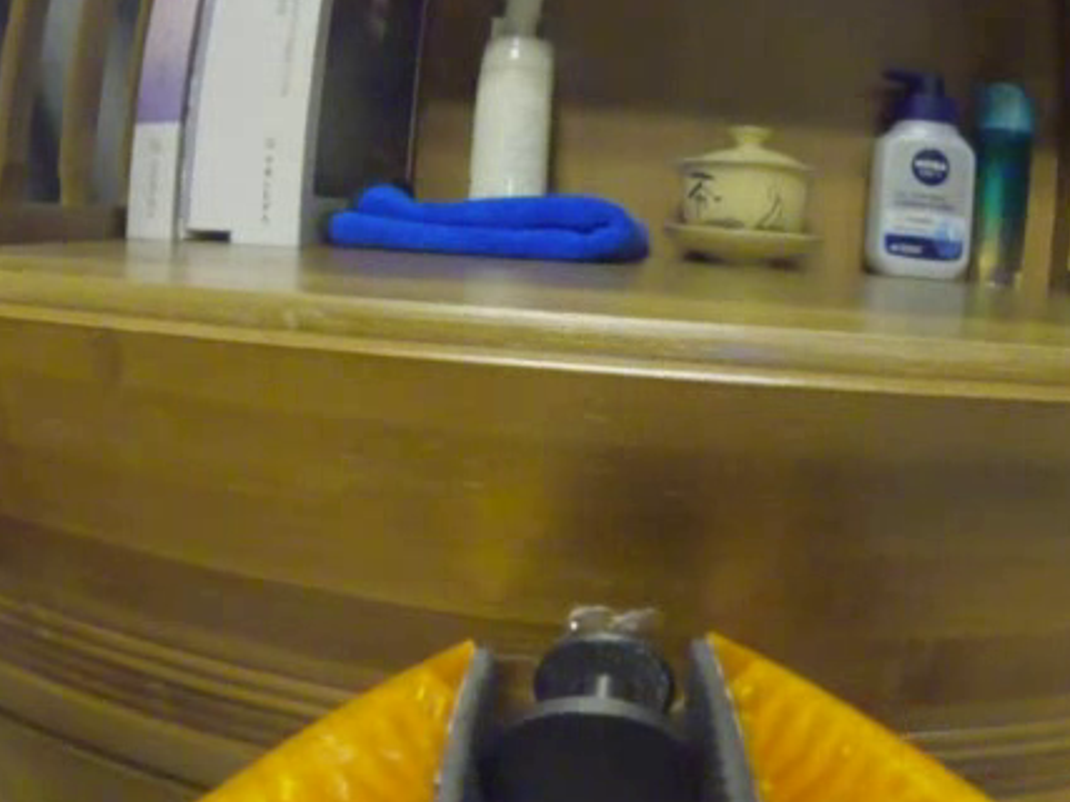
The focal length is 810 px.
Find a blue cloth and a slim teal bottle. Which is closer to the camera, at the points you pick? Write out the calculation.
Blue cloth: pixel (555, 226), depth ≈ 35.2 cm
Slim teal bottle: pixel (1001, 114), depth ≈ 43.0 cm
Compare the depths: 35.2 < 43.0
Answer: blue cloth
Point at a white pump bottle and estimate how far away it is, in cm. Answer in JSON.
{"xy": [512, 96], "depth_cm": 43.3}
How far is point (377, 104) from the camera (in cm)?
41.1
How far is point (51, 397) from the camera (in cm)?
15.5
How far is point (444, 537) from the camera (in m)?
0.150
